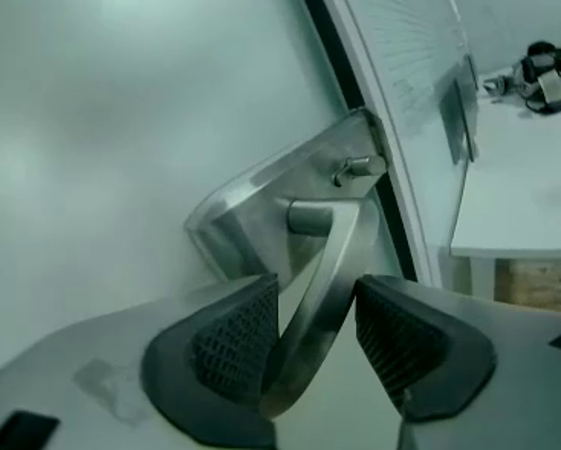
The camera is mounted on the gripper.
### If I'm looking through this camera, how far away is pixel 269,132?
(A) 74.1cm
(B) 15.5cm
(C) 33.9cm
(B)

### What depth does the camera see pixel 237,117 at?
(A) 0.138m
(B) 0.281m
(A)

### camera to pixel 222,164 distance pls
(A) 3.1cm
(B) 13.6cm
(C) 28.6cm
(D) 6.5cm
(B)

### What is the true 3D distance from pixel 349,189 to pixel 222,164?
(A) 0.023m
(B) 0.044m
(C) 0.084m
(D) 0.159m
(C)

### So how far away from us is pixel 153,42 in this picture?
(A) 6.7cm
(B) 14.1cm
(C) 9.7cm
(C)

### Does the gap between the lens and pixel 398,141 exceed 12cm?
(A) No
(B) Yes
(B)

